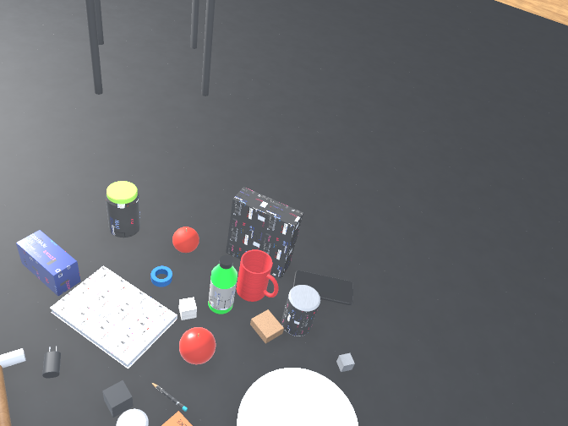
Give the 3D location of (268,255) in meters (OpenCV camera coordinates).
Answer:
(-0.038, 0.104, 1.211)

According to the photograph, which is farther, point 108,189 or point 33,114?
point 33,114

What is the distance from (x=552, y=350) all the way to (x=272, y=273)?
29.20 inches

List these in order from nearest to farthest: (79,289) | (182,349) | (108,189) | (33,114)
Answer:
(182,349) → (79,289) → (108,189) → (33,114)

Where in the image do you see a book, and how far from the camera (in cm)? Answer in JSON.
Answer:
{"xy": [114, 315], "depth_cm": 112.4}

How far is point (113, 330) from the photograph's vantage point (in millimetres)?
1098

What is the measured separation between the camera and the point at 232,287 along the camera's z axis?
3.738 feet

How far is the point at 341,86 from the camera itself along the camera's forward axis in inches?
83.23

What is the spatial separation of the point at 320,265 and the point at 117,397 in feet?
2.024

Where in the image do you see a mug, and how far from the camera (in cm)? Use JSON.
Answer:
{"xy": [253, 281], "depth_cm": 118.5}

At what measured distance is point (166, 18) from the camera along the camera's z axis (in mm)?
2318

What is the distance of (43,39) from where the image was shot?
1994 mm

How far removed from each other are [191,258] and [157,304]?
0.179m

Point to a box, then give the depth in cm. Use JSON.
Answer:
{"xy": [263, 228], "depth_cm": 122.2}

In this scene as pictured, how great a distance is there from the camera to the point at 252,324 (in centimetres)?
117.9

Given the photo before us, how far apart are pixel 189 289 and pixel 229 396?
0.293m

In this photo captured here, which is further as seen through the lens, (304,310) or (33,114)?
(33,114)

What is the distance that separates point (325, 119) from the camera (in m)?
1.905

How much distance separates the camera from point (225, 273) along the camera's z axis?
1.112 metres

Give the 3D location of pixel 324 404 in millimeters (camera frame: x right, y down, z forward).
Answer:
(86, 409, 1068)
